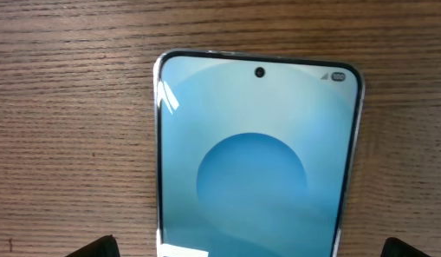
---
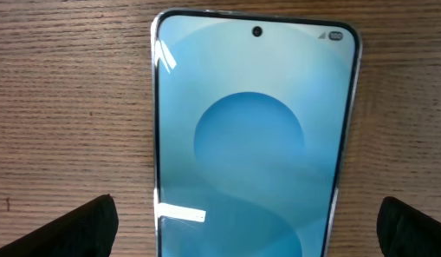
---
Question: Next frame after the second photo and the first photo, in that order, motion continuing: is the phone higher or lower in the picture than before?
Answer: lower

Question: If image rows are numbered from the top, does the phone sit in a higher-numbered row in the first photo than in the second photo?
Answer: yes

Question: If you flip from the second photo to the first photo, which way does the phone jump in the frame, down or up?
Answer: down

